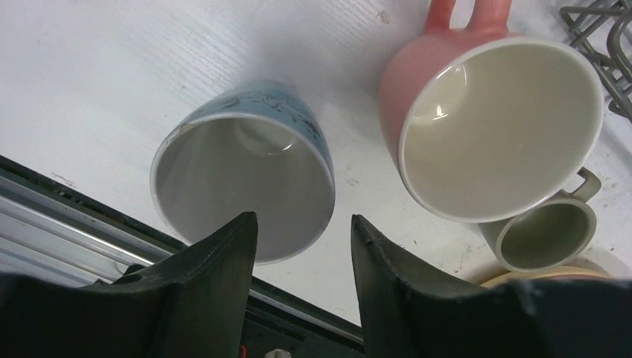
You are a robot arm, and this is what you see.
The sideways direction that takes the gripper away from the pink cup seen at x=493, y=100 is left.
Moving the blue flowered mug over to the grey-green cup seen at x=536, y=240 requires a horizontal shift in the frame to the right.
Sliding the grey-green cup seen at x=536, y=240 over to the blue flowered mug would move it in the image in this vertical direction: up.
